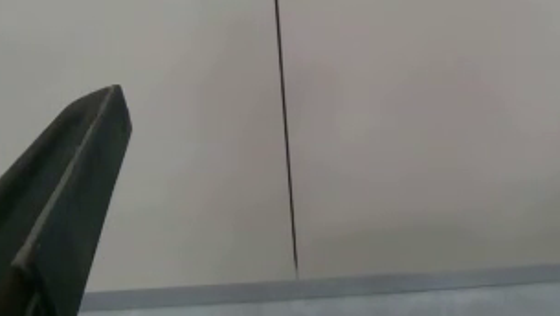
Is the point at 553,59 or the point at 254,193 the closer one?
the point at 553,59

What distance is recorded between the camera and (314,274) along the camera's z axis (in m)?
0.751

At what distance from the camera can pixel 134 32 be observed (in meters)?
0.519

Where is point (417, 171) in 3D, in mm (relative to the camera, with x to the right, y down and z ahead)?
(149, 14, 643)

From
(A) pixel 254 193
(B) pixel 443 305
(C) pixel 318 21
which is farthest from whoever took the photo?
(B) pixel 443 305

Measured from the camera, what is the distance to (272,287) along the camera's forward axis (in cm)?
80.4

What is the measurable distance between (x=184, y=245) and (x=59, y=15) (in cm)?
30.4

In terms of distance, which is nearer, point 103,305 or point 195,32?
point 195,32

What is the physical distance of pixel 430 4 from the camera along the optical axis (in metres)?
0.513

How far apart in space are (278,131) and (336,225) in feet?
0.515

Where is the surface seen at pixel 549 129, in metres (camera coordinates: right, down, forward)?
(0.284, -0.031, 0.613)

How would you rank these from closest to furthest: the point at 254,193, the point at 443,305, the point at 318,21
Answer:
the point at 318,21, the point at 254,193, the point at 443,305

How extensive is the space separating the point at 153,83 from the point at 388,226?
319 millimetres

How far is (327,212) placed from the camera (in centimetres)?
67.8

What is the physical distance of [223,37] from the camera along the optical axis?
527 mm

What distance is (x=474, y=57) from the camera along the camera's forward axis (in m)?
0.552

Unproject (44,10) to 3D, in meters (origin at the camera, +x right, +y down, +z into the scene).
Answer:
(-0.196, -0.124, 0.502)

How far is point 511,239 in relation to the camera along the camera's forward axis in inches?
28.58

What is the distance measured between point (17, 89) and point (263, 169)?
0.247 m

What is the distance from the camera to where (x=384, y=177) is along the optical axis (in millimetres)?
647

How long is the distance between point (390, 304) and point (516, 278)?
182 mm

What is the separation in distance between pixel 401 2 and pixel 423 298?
45.7 centimetres

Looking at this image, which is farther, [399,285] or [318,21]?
[399,285]
